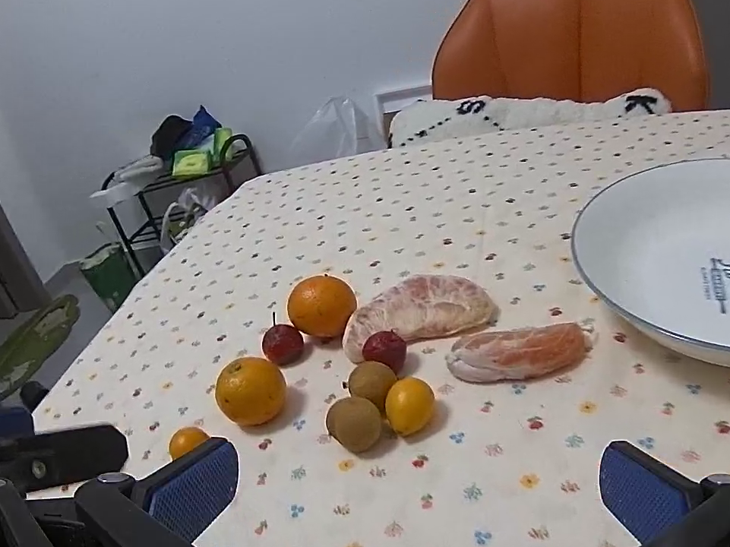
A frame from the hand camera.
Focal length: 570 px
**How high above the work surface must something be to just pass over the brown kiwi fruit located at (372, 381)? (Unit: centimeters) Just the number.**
2.2

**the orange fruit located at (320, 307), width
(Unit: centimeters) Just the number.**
3.9

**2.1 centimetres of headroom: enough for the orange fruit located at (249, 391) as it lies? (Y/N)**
N.

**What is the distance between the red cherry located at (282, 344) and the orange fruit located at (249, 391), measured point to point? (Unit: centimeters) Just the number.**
5.4

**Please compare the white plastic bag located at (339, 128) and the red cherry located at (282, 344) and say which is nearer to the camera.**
red cherry

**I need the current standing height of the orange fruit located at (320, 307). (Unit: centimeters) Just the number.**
3.6

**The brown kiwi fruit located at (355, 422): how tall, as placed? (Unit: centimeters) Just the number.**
2.2

